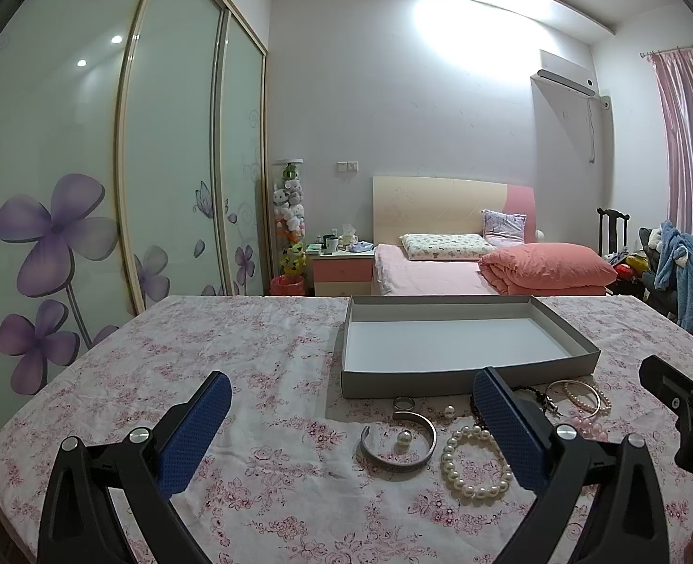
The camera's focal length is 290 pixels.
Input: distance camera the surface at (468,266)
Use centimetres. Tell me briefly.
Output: The camera is 175.8 cm from the surface at (468,266).
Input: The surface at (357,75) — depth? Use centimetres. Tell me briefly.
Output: Its depth is about 197.2 cm.
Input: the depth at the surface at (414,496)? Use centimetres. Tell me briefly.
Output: The surface at (414,496) sits about 16.5 cm away.
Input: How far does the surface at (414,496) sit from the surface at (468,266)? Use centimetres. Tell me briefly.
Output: Close to 177.2 cm.
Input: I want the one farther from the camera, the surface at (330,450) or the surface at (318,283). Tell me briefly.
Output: The surface at (318,283), by depth.
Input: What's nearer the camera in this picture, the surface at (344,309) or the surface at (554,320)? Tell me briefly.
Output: The surface at (554,320) is closer to the camera.
